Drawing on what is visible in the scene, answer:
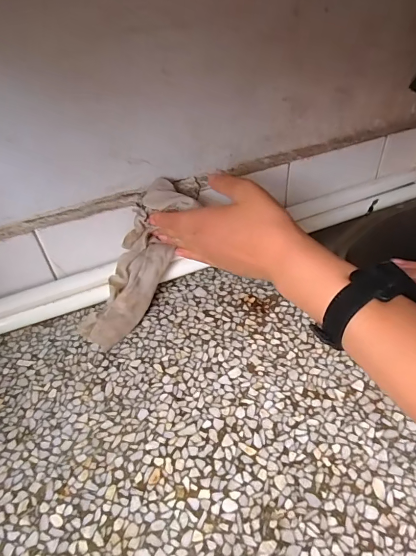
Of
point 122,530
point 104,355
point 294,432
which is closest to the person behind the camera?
point 122,530

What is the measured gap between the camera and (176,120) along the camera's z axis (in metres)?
0.39

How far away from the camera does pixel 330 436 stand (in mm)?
319

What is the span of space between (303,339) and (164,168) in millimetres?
238

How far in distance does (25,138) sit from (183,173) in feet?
0.53

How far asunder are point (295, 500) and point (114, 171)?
0.35m

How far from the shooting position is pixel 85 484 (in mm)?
305

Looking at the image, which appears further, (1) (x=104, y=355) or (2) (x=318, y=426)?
(1) (x=104, y=355)

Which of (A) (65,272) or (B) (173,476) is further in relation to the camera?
(A) (65,272)

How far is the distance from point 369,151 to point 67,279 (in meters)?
0.42

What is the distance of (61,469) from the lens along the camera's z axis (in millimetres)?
314

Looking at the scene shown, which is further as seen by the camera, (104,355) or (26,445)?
(104,355)

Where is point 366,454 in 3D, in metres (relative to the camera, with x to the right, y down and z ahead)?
(0.131, 0.146, 0.306)

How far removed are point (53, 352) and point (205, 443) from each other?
0.19 meters

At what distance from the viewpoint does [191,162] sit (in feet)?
1.43

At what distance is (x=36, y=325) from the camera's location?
43.3 cm

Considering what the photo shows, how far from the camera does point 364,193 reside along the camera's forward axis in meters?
0.53

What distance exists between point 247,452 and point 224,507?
46mm

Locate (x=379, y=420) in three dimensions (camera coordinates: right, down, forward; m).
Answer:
(0.150, 0.125, 0.325)

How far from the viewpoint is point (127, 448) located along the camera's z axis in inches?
12.76

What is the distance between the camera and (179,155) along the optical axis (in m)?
0.42

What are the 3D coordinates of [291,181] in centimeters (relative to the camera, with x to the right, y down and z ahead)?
(10.8, -12.3, 49.1)

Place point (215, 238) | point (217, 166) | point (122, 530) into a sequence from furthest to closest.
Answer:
point (217, 166), point (215, 238), point (122, 530)
